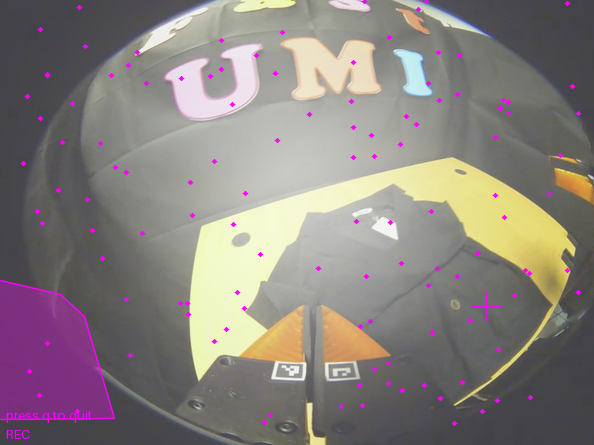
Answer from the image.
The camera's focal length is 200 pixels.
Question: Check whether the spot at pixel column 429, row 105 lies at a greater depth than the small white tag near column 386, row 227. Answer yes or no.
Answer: Yes

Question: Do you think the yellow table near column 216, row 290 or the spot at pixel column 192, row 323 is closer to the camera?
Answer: The spot at pixel column 192, row 323

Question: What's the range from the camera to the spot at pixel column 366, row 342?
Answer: About 0.08 metres

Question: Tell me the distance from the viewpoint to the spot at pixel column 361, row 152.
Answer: About 0.63 metres

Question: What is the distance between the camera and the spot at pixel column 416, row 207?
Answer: About 0.40 metres

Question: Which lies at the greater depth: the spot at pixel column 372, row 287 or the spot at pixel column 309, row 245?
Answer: The spot at pixel column 309, row 245

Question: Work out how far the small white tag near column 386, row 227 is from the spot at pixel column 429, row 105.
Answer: About 0.67 metres

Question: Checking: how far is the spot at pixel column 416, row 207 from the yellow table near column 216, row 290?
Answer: About 0.50 metres

